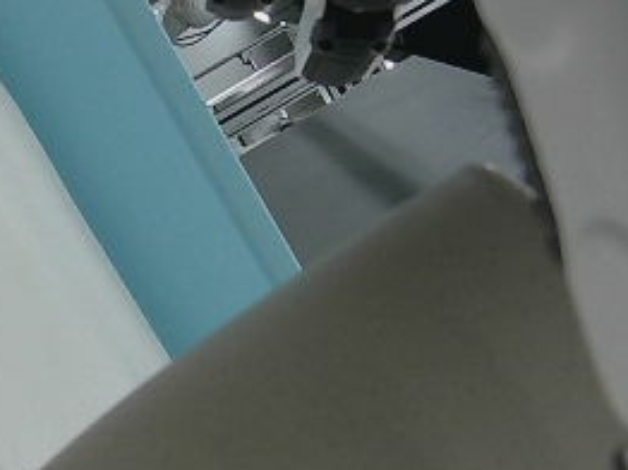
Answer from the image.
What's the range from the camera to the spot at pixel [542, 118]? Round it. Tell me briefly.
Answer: Depth: 8cm.
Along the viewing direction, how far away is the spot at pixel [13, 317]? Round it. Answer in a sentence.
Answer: The depth is 31cm.
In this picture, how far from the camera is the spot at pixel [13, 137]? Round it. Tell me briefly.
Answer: 48cm, roughly.
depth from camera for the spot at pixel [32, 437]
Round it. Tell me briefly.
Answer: 27cm from the camera.
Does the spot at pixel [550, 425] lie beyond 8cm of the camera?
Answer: yes
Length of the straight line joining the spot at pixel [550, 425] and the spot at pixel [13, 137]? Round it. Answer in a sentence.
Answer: The distance is about 37cm.
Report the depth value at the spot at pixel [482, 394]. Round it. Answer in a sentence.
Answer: That's 15cm.
